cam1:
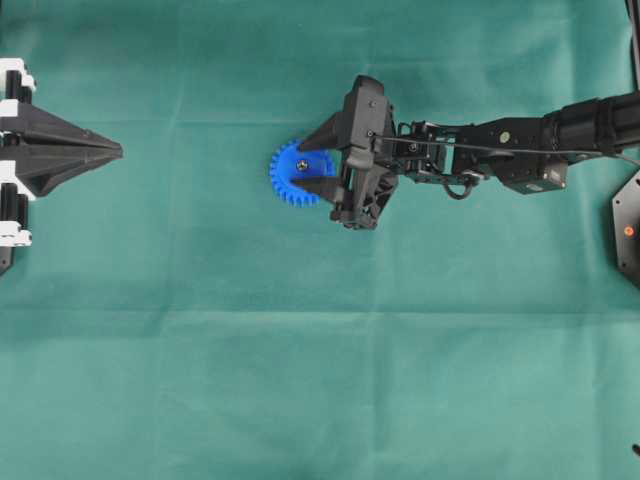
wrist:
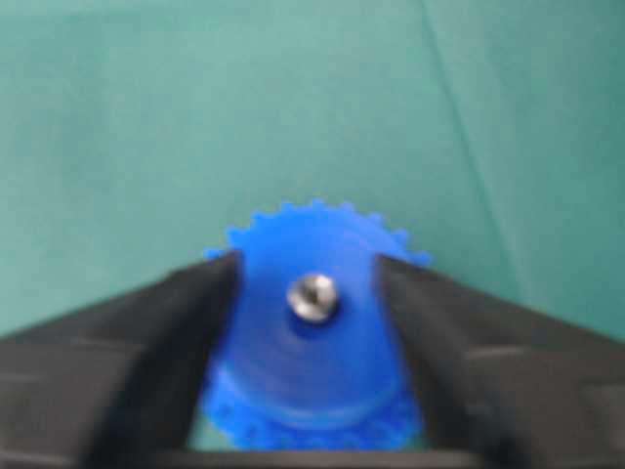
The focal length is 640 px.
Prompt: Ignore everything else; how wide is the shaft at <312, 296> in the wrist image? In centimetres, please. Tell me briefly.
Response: The shaft at <312, 296> in the wrist image is approximately 1.3 cm in width.

